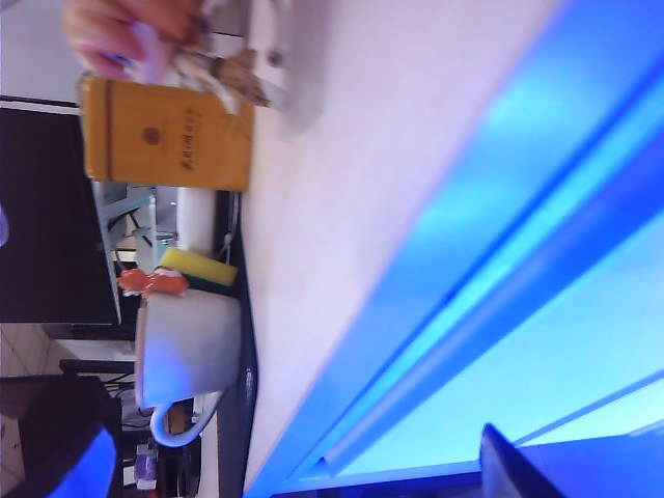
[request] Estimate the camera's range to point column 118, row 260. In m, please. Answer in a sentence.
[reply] It's roughly 0.866 m from the lens.
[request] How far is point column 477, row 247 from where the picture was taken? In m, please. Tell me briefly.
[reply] Estimated at 0.117 m.
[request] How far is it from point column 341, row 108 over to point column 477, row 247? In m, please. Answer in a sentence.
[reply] That's roughly 0.076 m.
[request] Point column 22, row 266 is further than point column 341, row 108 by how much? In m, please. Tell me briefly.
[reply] Estimated 0.619 m.
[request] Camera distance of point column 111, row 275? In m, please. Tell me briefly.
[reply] Roughly 0.842 m.
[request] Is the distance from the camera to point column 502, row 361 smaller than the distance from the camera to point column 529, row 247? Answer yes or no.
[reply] No
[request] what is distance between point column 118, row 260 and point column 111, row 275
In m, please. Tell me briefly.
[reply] approx 0.034 m
